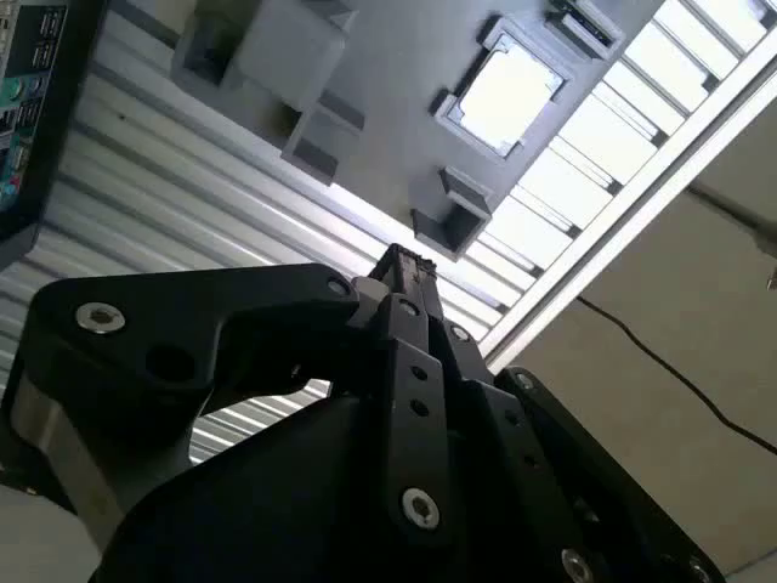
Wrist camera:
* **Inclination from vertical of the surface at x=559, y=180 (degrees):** 90
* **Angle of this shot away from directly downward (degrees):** 32
